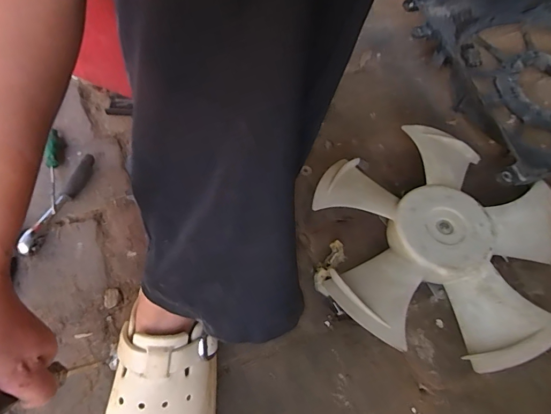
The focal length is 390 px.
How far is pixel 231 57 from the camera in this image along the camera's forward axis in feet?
0.44

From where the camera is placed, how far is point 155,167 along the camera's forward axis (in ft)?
0.71

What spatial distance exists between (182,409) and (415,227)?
12.47 inches

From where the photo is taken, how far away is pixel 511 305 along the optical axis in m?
0.42

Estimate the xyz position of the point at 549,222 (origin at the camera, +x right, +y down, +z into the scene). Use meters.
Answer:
(0.323, 0.018, 0.466)

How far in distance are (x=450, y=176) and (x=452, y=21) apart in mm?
311

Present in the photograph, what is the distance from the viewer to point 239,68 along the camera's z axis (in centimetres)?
13.7

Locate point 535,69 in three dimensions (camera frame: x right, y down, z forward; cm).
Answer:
(44.9, -23.7, 68.2)

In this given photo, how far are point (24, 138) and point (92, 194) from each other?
298mm

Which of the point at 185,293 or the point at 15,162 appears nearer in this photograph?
the point at 15,162

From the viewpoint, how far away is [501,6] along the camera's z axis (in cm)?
67.9

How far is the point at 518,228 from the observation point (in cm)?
46.9

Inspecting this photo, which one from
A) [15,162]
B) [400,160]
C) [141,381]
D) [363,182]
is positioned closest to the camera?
[15,162]

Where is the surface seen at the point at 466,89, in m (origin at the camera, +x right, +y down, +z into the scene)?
(0.285, -0.175, 0.590)

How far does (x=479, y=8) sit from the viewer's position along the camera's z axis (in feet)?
2.19

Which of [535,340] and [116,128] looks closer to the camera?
[535,340]

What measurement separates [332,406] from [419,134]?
1.166ft

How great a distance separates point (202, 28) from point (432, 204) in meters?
0.41

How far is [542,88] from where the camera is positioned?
2.197 feet

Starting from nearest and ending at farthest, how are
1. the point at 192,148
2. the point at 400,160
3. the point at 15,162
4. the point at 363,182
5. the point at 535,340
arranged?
the point at 192,148 < the point at 15,162 < the point at 535,340 < the point at 363,182 < the point at 400,160

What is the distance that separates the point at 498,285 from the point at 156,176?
387 millimetres

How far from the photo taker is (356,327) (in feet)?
1.50
